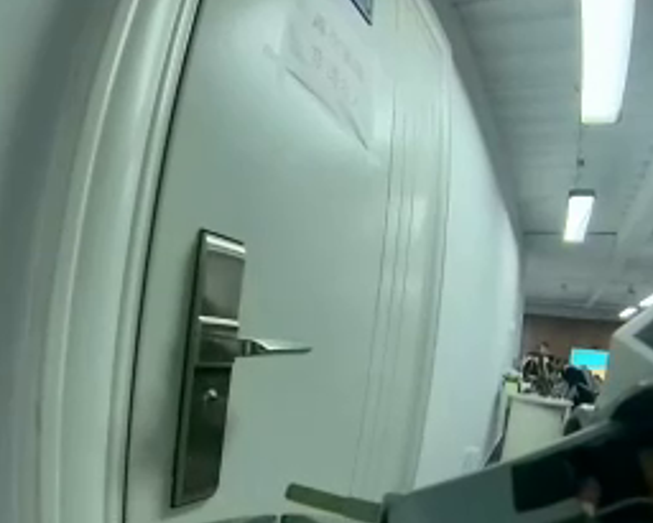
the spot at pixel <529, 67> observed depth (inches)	78.8
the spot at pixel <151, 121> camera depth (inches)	14.6
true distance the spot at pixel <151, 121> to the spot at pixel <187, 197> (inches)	3.5
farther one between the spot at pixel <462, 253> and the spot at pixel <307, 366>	spot at pixel <462, 253>
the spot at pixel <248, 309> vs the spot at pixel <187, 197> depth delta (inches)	3.2
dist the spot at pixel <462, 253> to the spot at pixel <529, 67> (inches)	48.8
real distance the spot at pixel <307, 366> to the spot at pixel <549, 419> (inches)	116.6
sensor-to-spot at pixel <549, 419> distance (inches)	106.5
